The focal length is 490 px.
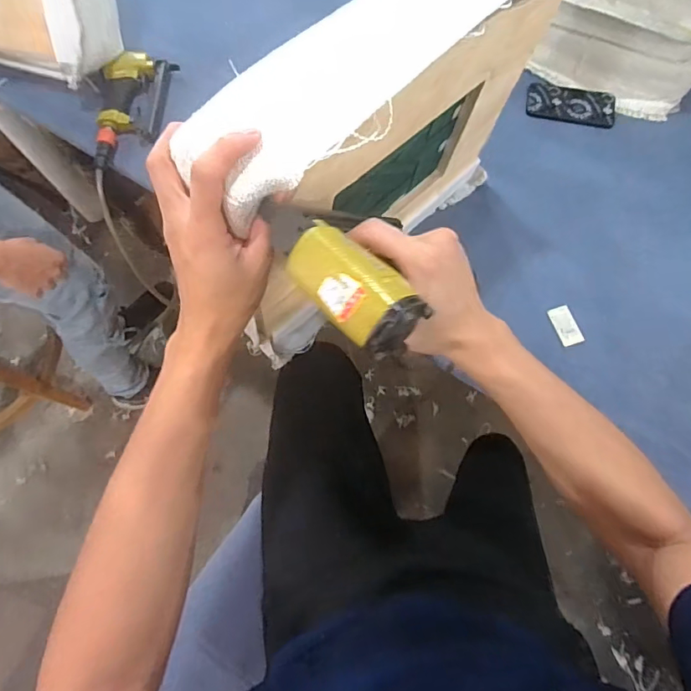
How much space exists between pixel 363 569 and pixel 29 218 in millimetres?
806

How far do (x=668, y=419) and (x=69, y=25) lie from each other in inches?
43.85

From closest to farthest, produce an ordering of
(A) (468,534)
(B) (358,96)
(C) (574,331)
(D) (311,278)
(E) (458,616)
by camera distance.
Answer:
(D) (311,278) → (B) (358,96) → (E) (458,616) → (A) (468,534) → (C) (574,331)

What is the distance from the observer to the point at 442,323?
35.2 cm

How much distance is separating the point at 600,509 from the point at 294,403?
0.40 m

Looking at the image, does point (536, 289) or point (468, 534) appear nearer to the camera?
point (468, 534)

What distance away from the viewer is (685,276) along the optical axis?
2.329 feet

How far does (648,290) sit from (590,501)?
46.8 cm

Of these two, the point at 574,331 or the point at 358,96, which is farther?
the point at 574,331

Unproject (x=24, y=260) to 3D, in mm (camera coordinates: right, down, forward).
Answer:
(-486, -135, 788)

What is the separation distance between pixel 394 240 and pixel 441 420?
1.22 m

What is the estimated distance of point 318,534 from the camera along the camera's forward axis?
2.033 ft

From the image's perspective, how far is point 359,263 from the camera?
1.021ft

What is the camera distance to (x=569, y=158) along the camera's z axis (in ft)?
2.69

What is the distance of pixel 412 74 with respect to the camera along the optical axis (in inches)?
14.31

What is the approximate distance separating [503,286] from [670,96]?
501 mm

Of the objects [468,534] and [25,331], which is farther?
[25,331]

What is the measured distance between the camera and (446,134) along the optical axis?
61.1 centimetres

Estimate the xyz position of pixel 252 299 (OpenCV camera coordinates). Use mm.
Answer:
(-69, -37, 379)

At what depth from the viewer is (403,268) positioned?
34.0 centimetres

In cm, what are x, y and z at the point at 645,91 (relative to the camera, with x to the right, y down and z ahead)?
(56.9, -48.1, 84.4)

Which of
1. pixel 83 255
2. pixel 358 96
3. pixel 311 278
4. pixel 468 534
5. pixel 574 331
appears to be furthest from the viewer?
pixel 83 255

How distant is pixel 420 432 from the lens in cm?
147.2
